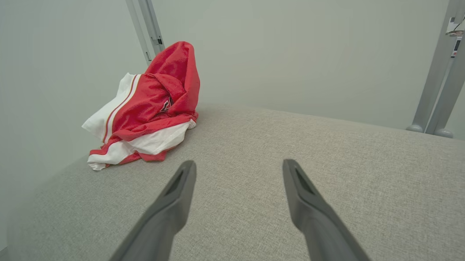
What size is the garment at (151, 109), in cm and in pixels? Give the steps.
Real span ≈ 26.8 cm
Opposite edges: (92, 169), (195, 66)
Span in the image = √((195 − 92)² + (169 − 66)²) = 146 px
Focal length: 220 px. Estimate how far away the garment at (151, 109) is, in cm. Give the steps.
Distance from the camera = focal length × real span ÷ span in the image = 220 × 26.8 ÷ 146 = 40.4 cm
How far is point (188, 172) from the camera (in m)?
0.098
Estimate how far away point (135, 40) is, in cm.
82.6
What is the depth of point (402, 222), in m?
0.209
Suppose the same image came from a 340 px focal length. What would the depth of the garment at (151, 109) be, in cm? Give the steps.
Distance from the camera = focal length × real span ÷ span in the image = 340 × 26.8 ÷ 146 = 62.4 cm
